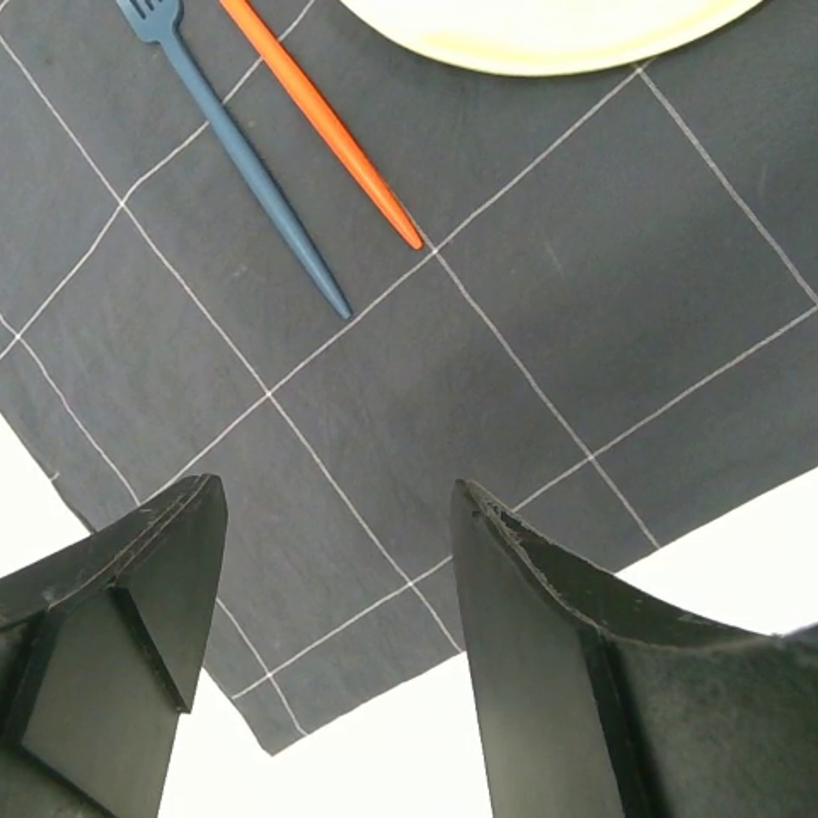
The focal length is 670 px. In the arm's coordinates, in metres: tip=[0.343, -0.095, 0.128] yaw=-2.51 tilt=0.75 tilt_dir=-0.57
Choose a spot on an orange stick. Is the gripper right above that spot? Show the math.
Orange stick: at (297, 84)
Where the gripper would land: (440, 402)
Gap right in the image ≈ -0.054 m
Gap up in the image ≈ 0.115 m
Image right, in the arm's axes = (cos(yaw), sin(yaw)) = (cos(-2.51), sin(-2.51)) = (-0.807, -0.590)
Image up, in the arm's axes = (-sin(yaw), cos(yaw)) = (0.590, -0.807)
Move = gap right × image right + gap up × image up = -0.054 × (-0.807, -0.590) + 0.115 × (0.590, -0.807) = (0.111, -0.061) m
Target = tip + move = (0.343, -0.095) + (0.111, -0.061) = (0.454, -0.156) m
Distance to move = √(0.111² + (-0.061)²) = 0.127 m
Lined up (within 0.02 m)? 0.127 ≥ 0.02, so no
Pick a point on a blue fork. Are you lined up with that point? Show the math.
Blue fork: at (152, 29)
Where the gripper would land: (440, 402)
Gap right in the image ≈ -0.116 m
Gap up in the image ≈ 0.141 m
Image right, in the arm's axes = (cos(yaw), sin(yaw)) = (cos(-2.51), sin(-2.51)) = (-0.807, -0.590)
Image up, in the arm's axes = (-sin(yaw), cos(yaw)) = (0.590, -0.807)
Move = gap right × image right + gap up × image up = -0.116 × (-0.807, -0.590) + 0.141 × (0.590, -0.807) = (0.177, -0.045) m
Target = tip + move = (0.343, -0.095) + (0.177, -0.045) = (0.520, -0.140) m
Distance to move = √(0.177² + (-0.045)²) = 0.183 m
Lined up (within 0.02 m)? 0.183 ≥ 0.02, so no
